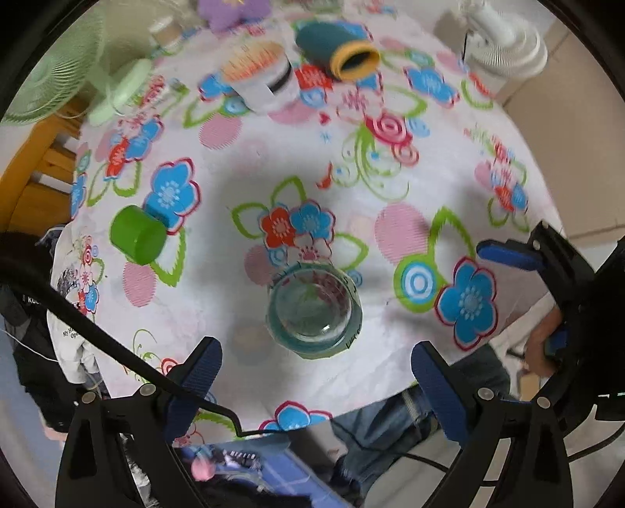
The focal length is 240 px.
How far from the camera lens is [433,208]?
21.9 centimetres

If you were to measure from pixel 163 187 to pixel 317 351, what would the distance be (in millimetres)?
248

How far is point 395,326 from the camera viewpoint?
21.4 cm

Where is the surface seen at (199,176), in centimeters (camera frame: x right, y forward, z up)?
(-12.7, 22.8, 10.6)

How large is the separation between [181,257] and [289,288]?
0.149 m

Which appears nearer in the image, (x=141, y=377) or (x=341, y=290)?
(x=341, y=290)

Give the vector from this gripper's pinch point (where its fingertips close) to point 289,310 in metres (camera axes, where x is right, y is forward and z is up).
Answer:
(-0.016, 0.017, 0.011)

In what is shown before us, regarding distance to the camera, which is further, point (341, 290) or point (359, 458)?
point (359, 458)

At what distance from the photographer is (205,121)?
0.232 m

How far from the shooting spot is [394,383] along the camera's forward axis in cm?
21.1

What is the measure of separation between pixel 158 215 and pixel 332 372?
254mm

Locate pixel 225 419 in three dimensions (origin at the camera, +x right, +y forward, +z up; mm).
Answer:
(-96, 212, -157)

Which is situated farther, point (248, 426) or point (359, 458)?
point (359, 458)

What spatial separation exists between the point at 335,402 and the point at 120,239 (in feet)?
0.883

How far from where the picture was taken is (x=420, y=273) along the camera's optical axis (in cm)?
21.6

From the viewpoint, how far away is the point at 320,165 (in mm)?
224

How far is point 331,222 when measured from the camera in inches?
8.71

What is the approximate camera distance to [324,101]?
0.749ft

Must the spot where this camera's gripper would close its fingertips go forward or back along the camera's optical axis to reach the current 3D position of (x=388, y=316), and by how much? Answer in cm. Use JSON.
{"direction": "forward", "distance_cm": 8.5}

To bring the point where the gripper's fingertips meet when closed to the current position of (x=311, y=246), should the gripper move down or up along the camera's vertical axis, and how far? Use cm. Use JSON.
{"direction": "up", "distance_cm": 5.9}

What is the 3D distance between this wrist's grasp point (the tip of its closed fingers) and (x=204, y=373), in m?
0.063

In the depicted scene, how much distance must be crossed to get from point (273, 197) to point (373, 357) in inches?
7.14

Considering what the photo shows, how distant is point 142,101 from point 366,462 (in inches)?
28.34

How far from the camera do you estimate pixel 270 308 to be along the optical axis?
14.9 centimetres

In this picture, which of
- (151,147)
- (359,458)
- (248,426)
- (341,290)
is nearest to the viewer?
(341,290)

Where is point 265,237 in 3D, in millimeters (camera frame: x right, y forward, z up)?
(-47, 223, 34)

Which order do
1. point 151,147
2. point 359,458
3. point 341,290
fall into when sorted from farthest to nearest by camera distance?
point 359,458 → point 151,147 → point 341,290
